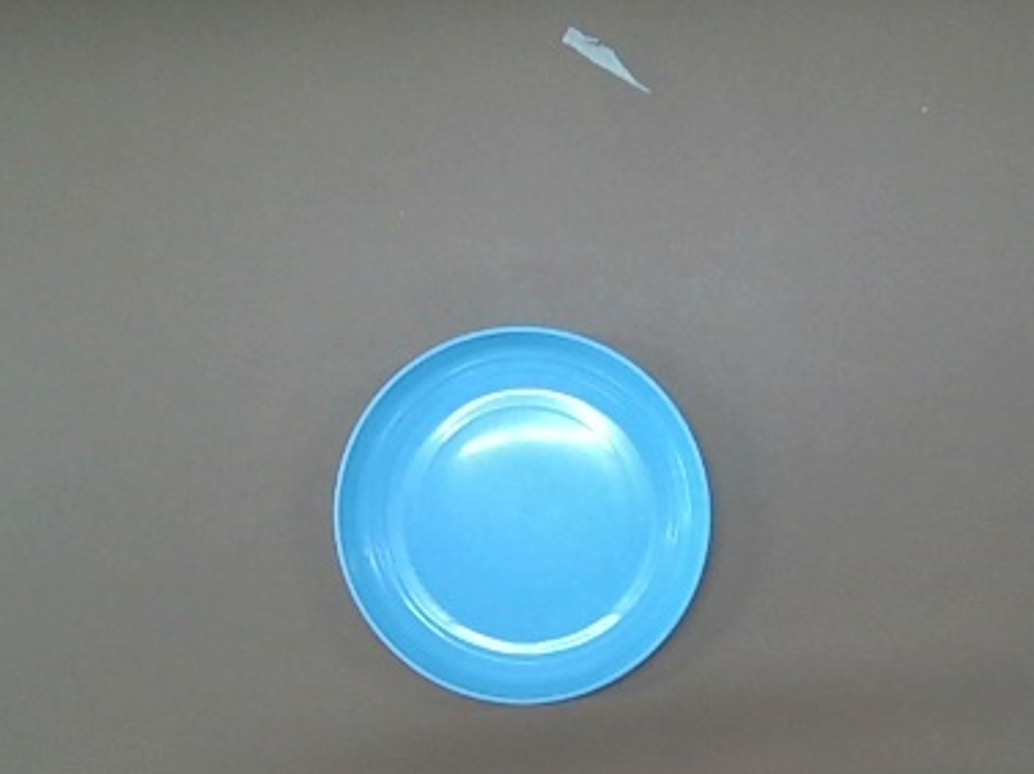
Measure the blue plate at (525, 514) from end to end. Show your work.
Actual size ~ 20.0 cm
Endpoints: (333, 516), (711, 516)
Size in pixels = 711 - 333 = 378 px
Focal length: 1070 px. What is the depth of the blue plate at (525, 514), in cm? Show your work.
Distance from the camera = focal length * actual size / size in pixels = 1070 * 20.0 / 378 = 56.6 cm
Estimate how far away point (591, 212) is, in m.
0.574
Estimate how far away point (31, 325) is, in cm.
58.5
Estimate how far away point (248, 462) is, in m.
0.586
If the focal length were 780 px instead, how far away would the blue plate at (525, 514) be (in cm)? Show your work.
Distance from the camera = focal length * actual size / size in pixels = 780 * 20.0 / 378 = 41.3 cm
